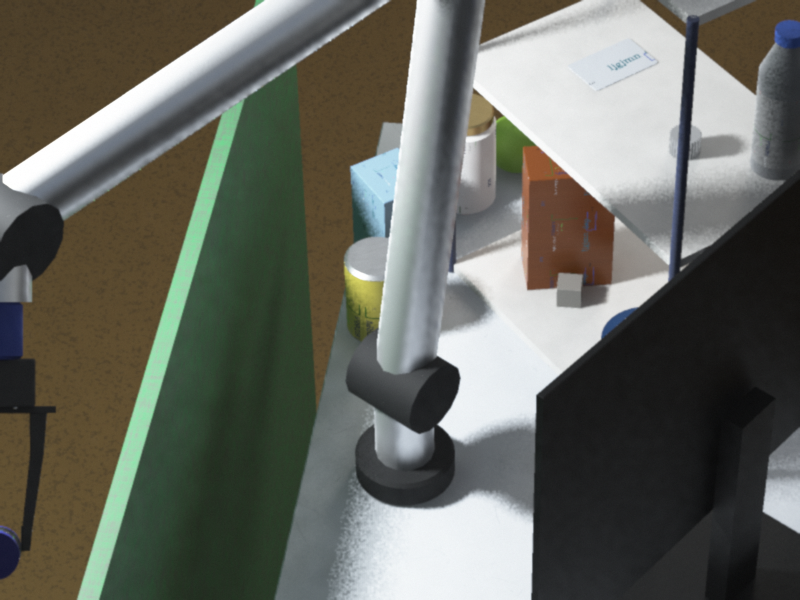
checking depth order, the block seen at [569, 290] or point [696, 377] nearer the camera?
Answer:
Looks like point [696, 377].
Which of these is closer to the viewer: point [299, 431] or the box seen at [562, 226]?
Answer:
The box seen at [562, 226], I think.
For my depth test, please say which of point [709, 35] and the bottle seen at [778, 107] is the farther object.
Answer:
I think point [709, 35].
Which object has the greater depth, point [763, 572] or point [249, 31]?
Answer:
That would be point [763, 572].
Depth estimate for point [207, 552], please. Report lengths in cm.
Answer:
295 cm, roughly.
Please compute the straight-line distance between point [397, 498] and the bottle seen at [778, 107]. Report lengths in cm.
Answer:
The distance is about 59 cm.
